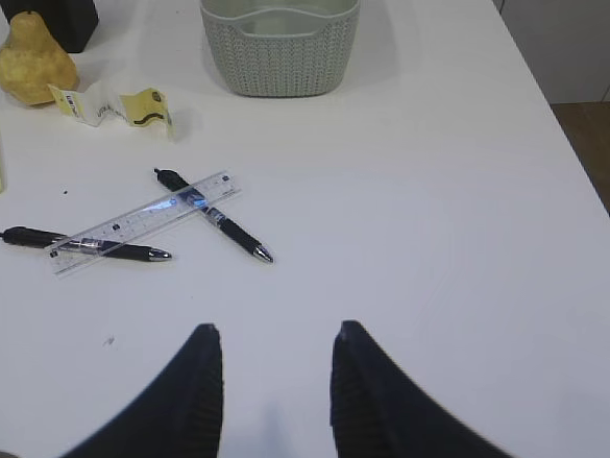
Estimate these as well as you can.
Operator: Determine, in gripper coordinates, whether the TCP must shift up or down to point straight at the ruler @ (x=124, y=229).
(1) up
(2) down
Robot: (2)
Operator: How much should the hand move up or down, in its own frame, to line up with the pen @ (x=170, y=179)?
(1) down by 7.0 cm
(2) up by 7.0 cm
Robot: (1)
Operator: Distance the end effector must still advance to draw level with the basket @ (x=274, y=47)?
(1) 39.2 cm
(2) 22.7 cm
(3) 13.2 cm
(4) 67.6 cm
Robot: (1)
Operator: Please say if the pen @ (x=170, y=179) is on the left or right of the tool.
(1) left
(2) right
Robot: (1)
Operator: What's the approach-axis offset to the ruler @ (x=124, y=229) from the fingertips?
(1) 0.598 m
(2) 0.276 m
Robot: (2)
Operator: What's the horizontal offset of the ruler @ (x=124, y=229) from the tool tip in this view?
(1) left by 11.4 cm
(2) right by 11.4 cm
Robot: (1)
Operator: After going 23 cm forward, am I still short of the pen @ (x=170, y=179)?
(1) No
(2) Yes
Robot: (2)
